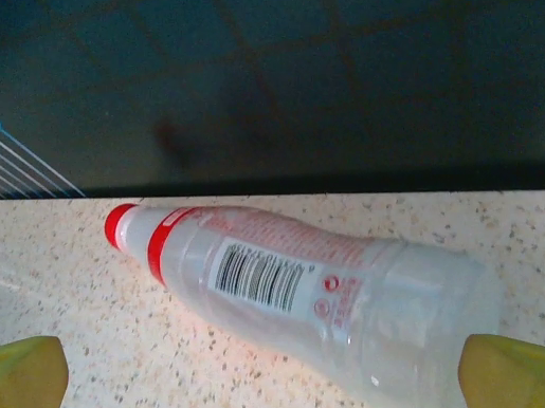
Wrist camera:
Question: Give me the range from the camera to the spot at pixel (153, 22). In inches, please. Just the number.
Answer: 6.3

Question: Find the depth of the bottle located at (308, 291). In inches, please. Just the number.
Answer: 5.2

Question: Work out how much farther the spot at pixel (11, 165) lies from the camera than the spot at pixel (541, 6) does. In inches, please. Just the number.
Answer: 7.2

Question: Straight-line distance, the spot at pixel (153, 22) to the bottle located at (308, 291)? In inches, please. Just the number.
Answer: 4.6

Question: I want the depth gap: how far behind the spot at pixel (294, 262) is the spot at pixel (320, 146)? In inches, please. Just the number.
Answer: 2.4

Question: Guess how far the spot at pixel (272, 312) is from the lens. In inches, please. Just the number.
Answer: 5.5

